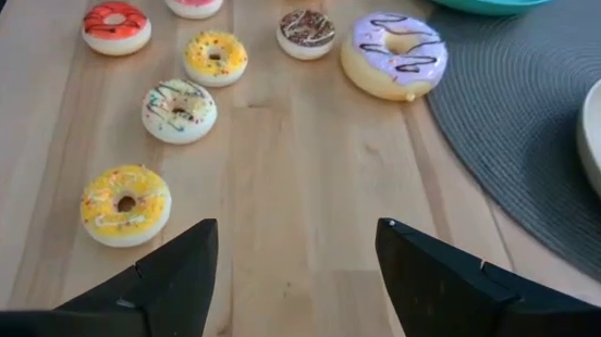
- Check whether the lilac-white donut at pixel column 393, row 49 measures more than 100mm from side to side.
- no
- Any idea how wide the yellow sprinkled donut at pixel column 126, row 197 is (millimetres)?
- about 48mm
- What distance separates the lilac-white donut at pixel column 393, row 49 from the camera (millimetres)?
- about 285mm
